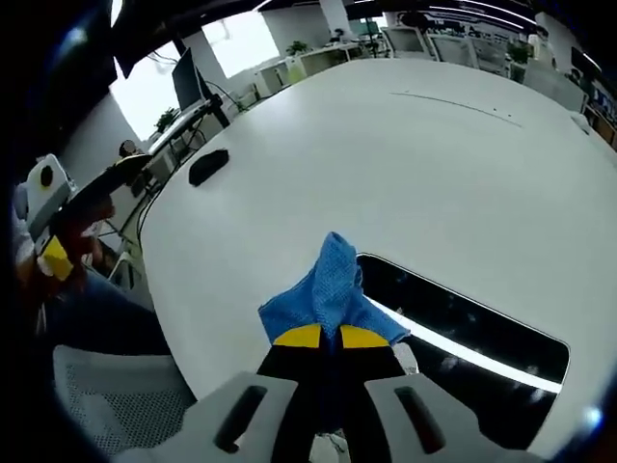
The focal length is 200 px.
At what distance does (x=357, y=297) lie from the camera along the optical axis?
0.11 meters

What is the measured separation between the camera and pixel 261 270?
183mm

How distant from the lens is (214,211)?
27.0cm

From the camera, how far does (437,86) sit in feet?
1.16

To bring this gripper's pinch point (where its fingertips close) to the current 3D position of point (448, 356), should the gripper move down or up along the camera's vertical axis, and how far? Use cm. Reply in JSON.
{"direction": "down", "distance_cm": 2.4}

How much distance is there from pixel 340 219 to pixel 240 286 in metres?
0.12

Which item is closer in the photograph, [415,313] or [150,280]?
[415,313]

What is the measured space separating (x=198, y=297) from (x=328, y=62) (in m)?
3.97

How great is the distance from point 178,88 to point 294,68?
302.3 cm

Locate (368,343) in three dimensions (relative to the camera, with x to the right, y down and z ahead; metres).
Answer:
(0.023, 0.050, 0.081)

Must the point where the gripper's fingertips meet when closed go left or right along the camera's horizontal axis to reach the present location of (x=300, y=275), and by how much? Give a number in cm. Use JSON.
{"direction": "left", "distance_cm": 2.6}

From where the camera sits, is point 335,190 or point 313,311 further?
point 335,190

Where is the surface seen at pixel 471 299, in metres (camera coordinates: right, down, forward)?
(0.110, 0.047, 0.108)

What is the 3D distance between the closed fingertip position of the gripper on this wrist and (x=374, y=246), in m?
0.07

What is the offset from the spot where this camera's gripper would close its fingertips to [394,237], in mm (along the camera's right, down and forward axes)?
(53, -52, 34)

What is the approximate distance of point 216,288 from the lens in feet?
0.61

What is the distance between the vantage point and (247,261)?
0.639 ft

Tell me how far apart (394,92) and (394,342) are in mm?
486

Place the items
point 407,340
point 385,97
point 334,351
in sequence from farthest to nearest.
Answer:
1. point 385,97
2. point 407,340
3. point 334,351

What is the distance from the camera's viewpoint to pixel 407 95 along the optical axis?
1.104 feet

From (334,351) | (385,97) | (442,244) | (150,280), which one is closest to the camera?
(334,351)

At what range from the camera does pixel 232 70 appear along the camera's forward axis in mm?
2952

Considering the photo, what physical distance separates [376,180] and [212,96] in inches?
31.77

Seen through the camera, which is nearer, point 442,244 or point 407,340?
point 407,340

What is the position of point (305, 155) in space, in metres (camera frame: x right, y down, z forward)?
(-0.019, -0.112, 0.276)

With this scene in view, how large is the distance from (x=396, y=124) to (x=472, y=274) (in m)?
0.25

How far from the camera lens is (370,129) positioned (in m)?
0.27
